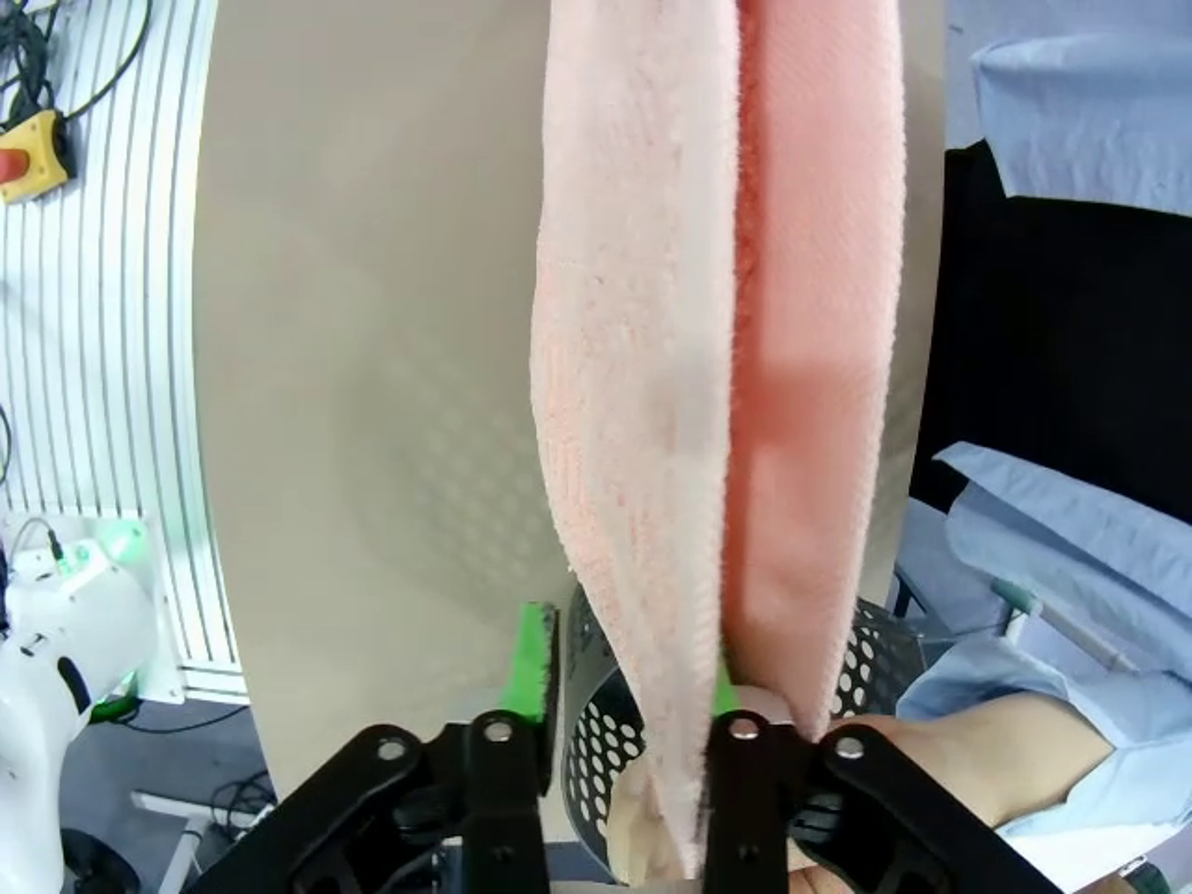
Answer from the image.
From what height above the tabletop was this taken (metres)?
0.489 metres
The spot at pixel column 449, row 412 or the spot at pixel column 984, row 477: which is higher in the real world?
the spot at pixel column 984, row 477
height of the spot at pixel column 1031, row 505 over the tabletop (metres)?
0.148 metres
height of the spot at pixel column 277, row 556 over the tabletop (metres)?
0.000 metres
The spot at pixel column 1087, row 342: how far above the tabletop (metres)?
0.156 metres
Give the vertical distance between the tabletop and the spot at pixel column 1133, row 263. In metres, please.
0.183 metres
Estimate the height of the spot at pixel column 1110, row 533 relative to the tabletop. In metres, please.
0.216 metres
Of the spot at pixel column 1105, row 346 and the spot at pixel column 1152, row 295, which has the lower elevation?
the spot at pixel column 1105, row 346
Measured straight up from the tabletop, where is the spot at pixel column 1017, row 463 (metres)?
0.120 metres
